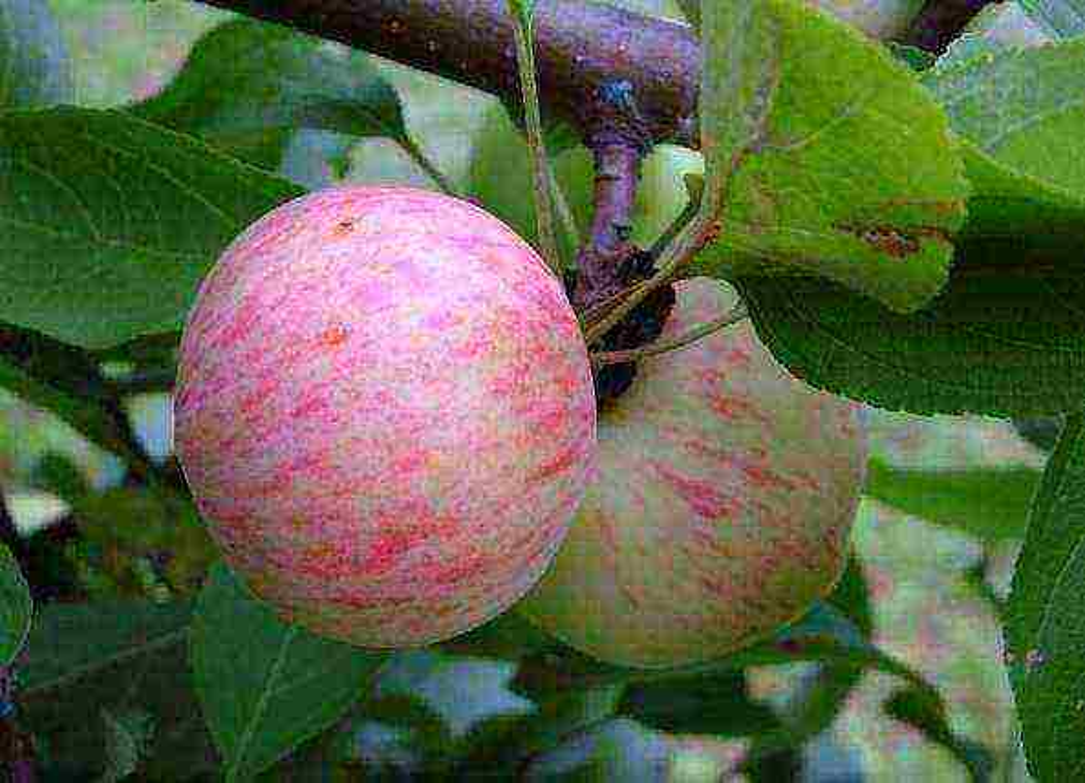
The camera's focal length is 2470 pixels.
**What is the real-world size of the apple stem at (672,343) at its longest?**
2.6 centimeters.

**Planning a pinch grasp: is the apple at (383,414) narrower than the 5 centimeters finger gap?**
No.

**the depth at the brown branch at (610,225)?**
41.0 centimeters.

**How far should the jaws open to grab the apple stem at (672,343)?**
0.2 centimeters.

